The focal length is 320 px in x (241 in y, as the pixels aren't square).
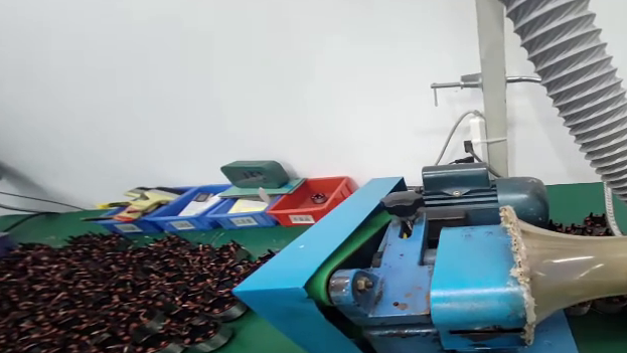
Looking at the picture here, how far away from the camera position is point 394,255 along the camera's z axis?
304 mm

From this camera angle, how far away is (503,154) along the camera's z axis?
0.594 meters

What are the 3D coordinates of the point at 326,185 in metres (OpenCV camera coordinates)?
(0.027, 0.028, 0.911)

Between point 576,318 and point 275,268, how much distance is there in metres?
0.372

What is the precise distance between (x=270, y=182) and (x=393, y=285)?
0.682m

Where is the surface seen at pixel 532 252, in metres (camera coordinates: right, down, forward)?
(0.165, 0.074, 0.212)

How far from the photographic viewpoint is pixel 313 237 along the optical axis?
319 millimetres

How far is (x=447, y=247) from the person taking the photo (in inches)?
10.75

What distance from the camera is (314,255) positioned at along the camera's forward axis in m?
0.273

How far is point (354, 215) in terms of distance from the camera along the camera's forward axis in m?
0.357

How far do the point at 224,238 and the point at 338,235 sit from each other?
1.662 feet

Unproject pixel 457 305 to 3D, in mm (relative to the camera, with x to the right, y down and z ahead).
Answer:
(94, 122, 203)

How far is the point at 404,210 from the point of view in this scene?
329 mm

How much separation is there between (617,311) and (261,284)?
16.03 inches

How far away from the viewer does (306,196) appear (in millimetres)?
918

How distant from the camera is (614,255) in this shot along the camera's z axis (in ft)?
0.633
